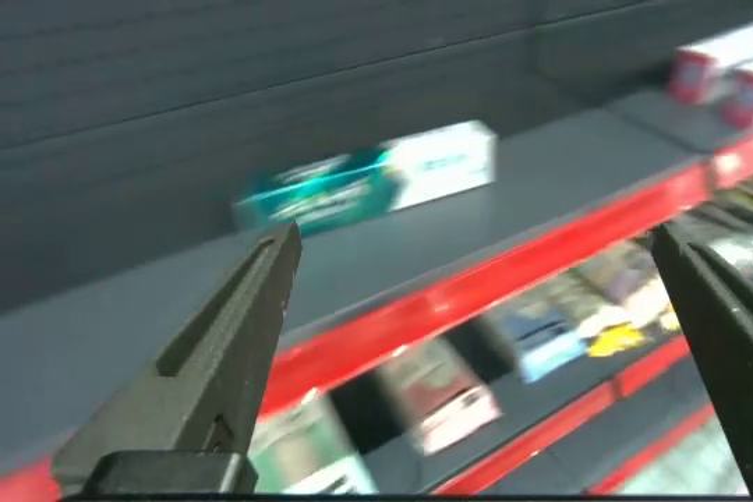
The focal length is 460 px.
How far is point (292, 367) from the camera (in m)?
0.333
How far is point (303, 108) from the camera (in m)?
0.559
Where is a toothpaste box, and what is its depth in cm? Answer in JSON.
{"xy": [364, 183], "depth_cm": 39.7}
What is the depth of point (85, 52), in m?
0.443
